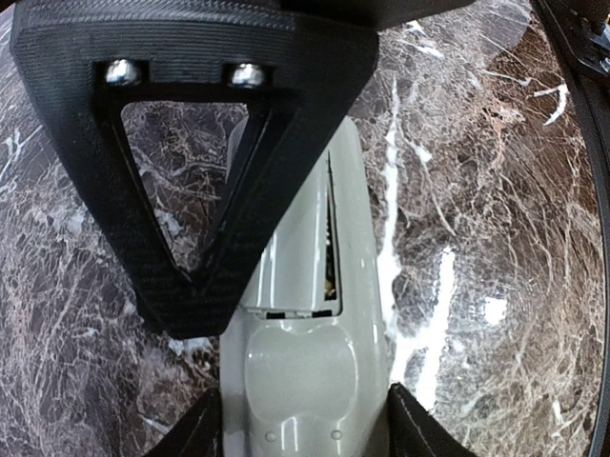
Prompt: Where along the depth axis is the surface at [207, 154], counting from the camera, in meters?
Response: Roughly 0.135 m.

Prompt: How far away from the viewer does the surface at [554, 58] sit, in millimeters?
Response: Roughly 158 mm.

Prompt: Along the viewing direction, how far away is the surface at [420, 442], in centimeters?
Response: Roughly 6.1 cm.

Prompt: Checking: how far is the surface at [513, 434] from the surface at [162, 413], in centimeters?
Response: Roughly 12.8 cm.

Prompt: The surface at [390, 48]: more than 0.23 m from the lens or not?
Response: No.

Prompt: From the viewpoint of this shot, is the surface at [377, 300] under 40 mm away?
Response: No.

